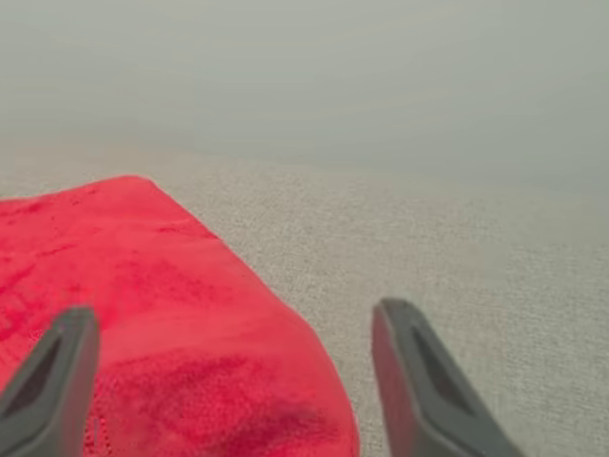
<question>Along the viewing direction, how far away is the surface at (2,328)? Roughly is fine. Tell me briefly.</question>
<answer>The depth is 25 centimetres.</answer>
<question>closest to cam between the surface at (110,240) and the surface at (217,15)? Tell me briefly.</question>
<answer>Going with the surface at (110,240).</answer>
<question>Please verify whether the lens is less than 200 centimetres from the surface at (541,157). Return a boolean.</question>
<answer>true</answer>
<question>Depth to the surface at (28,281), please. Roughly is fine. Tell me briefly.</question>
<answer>It's about 26 centimetres away.</answer>
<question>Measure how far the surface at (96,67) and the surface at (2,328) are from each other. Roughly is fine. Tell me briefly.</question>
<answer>I'd say 66 centimetres.</answer>
